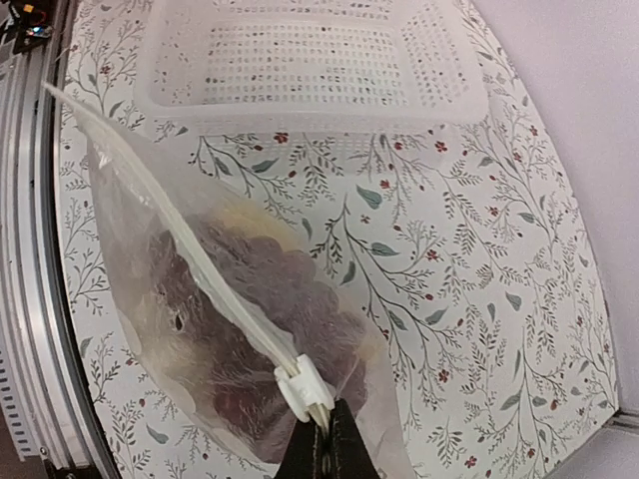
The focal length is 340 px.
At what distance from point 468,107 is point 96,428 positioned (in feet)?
1.732

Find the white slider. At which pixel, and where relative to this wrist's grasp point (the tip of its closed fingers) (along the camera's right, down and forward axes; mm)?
[301, 390], offset (-7, -12, -9)

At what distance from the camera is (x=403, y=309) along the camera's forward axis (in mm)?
352

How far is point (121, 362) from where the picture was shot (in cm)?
29.2

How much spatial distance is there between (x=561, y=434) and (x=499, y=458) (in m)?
0.120

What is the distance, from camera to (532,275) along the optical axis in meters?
0.389

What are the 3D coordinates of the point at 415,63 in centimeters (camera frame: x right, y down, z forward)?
(12.5, -23.0, 39.9)

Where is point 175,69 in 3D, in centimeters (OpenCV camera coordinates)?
(-15.7, -18.0, 31.2)

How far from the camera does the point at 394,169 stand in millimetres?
387

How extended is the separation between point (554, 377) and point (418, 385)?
218 mm

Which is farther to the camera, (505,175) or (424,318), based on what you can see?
(505,175)

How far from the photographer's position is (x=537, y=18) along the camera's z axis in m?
0.395

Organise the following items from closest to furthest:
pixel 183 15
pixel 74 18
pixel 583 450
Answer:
pixel 183 15 → pixel 583 450 → pixel 74 18

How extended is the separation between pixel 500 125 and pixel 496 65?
130 mm

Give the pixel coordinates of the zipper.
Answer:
(191, 259)

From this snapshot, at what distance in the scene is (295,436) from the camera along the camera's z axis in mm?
71

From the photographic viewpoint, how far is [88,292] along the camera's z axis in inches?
11.86

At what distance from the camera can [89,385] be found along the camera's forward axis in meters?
0.279
